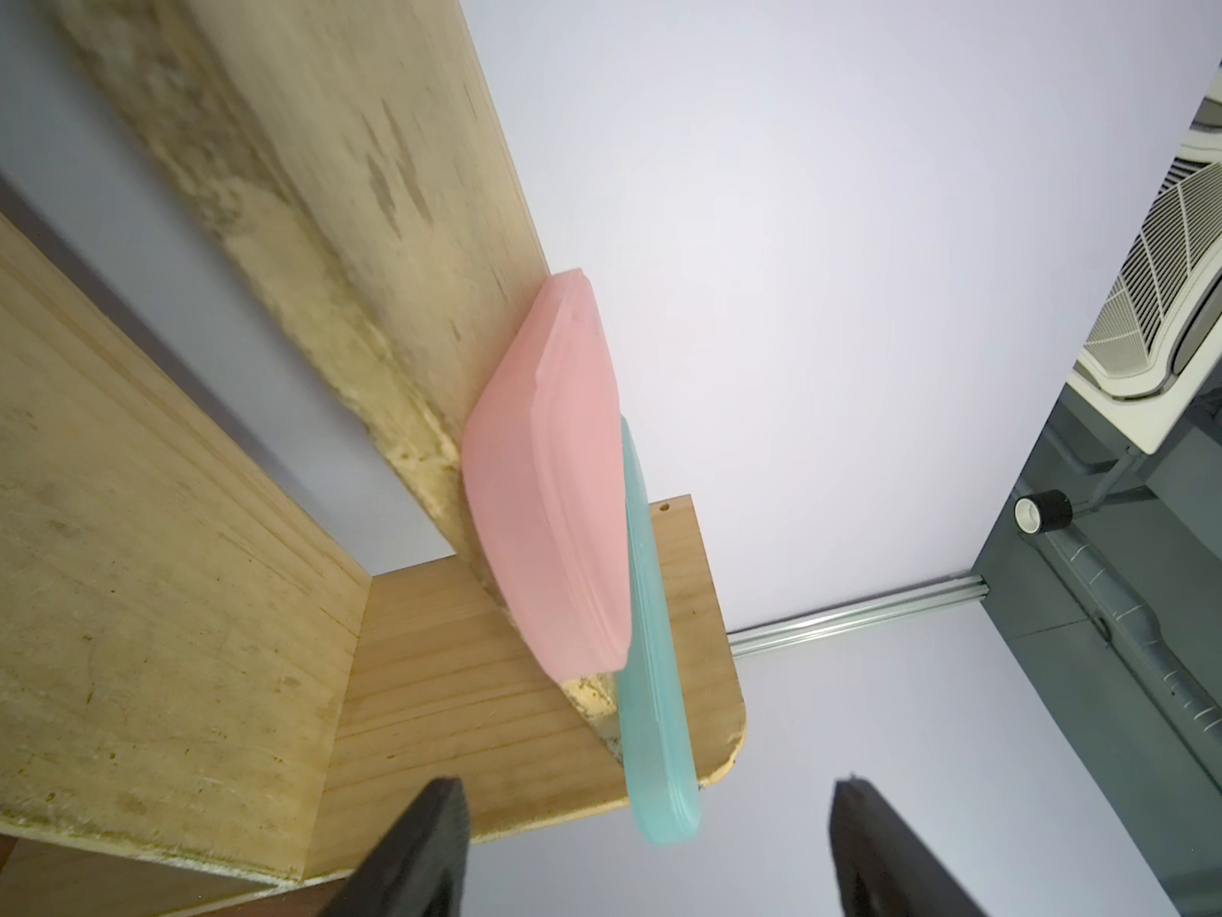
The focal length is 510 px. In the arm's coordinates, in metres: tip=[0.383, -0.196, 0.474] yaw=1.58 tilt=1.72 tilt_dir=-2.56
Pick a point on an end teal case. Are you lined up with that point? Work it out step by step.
End teal case: pixel (648, 682)
Where the gripper would land if lowered straight down: left of the picture
Offset right in the picture ~ 0.002 m
Offset up in the picture ~ 0.110 m
Picture right, in the arm's axes = (cos(yaw), sin(yaw)) = (cos(1.58), sin(1.58)) = (-0.009, 1.000)
Picture up, in the arm's axes = (-sin(yaw), cos(yaw)) = (-1.000, -0.009)
Move = offset right * picture right + offset up * picture up = 0.002 * (-0.009, 1.000) + 0.110 * (-1.000, -0.009) = (-0.110, 0.001) m
Target = tip + move = (0.383, -0.196) + (-0.110, 0.001) = (0.273, -0.195) m
Length of the move = sqrt((-0.110)**2 + 0.001**2) = 0.110 m
Lined up (within 0.02 m)? 0.110 >= 0.02, so no
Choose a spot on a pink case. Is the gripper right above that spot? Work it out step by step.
Pink case: pixel (541, 437)
Where the gripper would land if lowered straight down: left of the picture
Offset right in the picture ~ -0.068 m, ignoring height (the point only appears right of the landing spot because of the viewpoint)
Offset up in the picture ~ 0.007 m
Picture right, in the arm's axes = (cos(yaw), sin(yaw)) = (cos(1.58), sin(1.58)) = (-0.009, 1.000)
Picture up, in the arm's axes = (-sin(yaw), cos(yaw)) = (-1.000, -0.009)
Move = offset right * picture right + offset up * picture up = -0.068 * (-0.009, 1.000) + 0.007 * (-1.000, -0.009) = (-0.006, -0.068) m
Target = tip + move = (0.383, -0.196) + (-0.006, -0.068) = (0.377, -0.264) m
Length of the move = sqrt((-0.006)**2 + (-0.068)**2) = 0.068 m
Lined up (within 0.02 m)? 0.068 >= 0.02, so no
